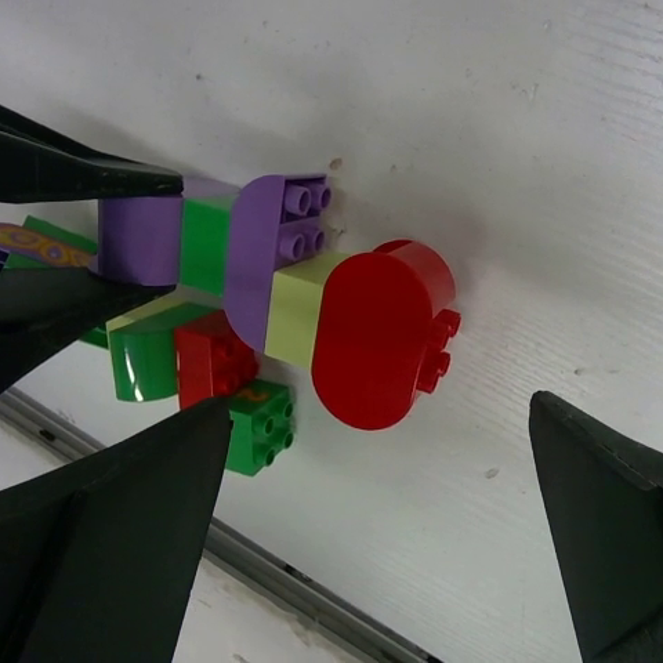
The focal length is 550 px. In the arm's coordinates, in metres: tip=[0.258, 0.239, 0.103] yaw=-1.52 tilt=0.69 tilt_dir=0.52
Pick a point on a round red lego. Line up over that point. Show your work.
Round red lego: at (375, 325)
Where the gripper would land: (416, 370)
Error right in the image ≈ -0.014 m
Error up in the image ≈ 0.014 m
Image right, in the arm's axes = (cos(yaw), sin(yaw)) = (cos(-1.52), sin(-1.52)) = (0.051, -0.999)
Image up, in the arm's axes = (-sin(yaw), cos(yaw)) = (0.999, 0.051)
Move = error right · image right + error up · image up = -0.014 · (0.051, -0.999) + 0.014 · (0.999, 0.051) = (0.013, 0.015) m
Target = tip + move = (0.258, 0.239) + (0.013, 0.015) = (0.271, 0.254) m
Distance to move = √(0.013² + 0.015²) = 0.01985 m
Lined up before the move (within 0.02 m)? 0.01985 < 0.02, so yes
